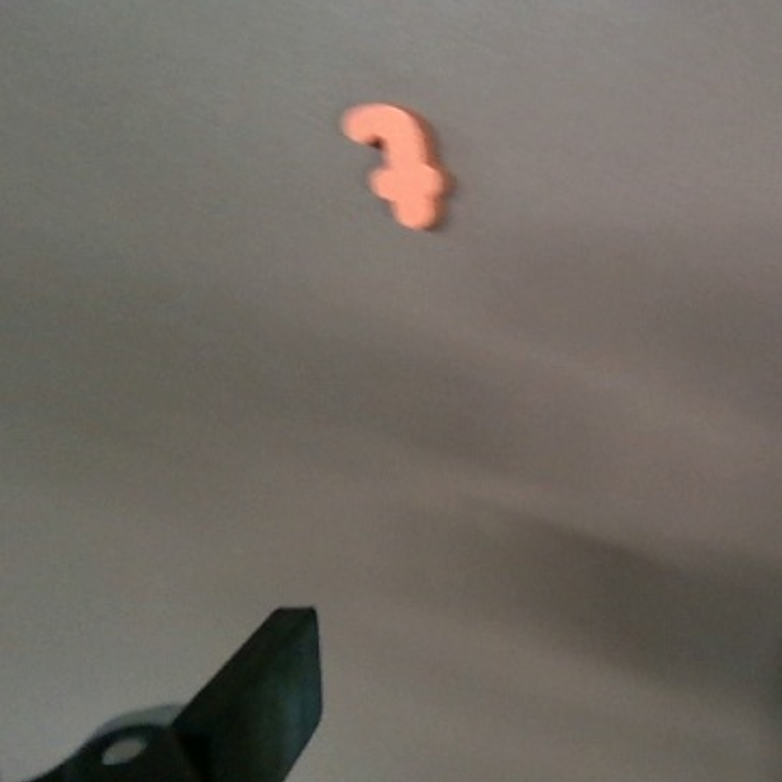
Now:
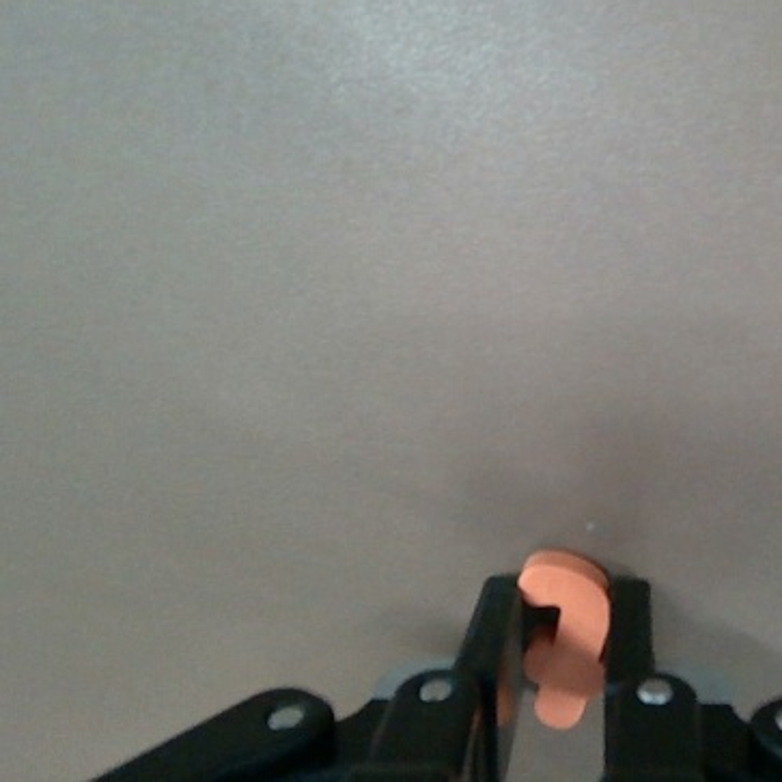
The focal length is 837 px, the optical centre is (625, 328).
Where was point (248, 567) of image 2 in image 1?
[158, 140]
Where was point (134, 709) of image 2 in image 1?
[96, 265]
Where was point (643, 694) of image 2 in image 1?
on the gripper
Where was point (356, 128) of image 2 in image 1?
out of view
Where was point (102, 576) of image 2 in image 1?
[51, 162]
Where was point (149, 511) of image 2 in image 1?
[76, 104]
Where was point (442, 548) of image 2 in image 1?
[299, 104]
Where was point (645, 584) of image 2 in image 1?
on the gripper
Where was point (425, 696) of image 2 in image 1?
on the gripper
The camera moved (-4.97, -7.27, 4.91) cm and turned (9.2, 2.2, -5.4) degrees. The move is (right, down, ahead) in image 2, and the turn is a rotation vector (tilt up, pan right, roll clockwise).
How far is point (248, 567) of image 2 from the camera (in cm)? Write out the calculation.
In image 1: (158, 140)
Lens distortion: small
Without the rotation = (158, 140) rotated by (-9.2, -2.2, 5.4) degrees = (142, 231)
Disparity in y = 231 - 567 = -336 px
Pixels from centre = 231 - 328 = -97 px
Depth = (focal length × move down - pixels from centre × move ahead) / disparity = (837 × (-7.27) - (-97) × 4.91) / (-336) = (-6084.99 - (-476.27)) / (-336) = -5608.72 / (-336) = 16.7 cm
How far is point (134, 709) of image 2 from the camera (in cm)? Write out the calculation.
In image 1: (96, 265)
Lens distortion: small
Without the rotation = (96, 265) rotated by (-9.2, -2.2, 5.4) degrees = (54, 347)
Disparity in y = 347 - 709 = -362 px
Pixels from centre = 347 - 328 = 19 px
Depth = (focal length × move down - pixels from centre × move ahead) / disparity = (837 × (-7.27) - 19 × 4.91) / (-362) = (-6084.99 - 93.29) / (-362) = -6178.28 / (-362) = 17.1 cm
